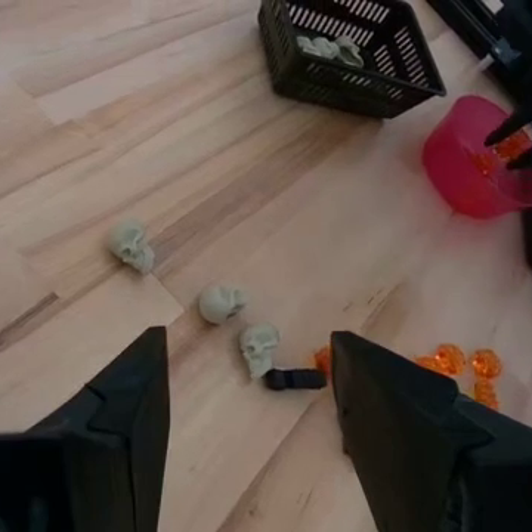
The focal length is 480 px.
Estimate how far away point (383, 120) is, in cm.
44.5
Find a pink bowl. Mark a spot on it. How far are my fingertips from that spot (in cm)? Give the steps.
Where the fingertips would meet: pixel (274, 354), depth ≈ 11.0 cm
Pink bowl: pixel (454, 135), depth ≈ 41.6 cm
Forward = object depth - fingertip depth = 41.6 - 11.0 = 30.6 cm
Right of the fingertips ≈ 18.6 cm
Down from the fingertips ≈ -13.7 cm
Straight-line distance = √(forward² + right² + down²) = √(30.6² + 18.6² + (-13.7)²) = 38.3 cm
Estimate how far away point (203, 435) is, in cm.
25.7
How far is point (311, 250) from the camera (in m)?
0.342
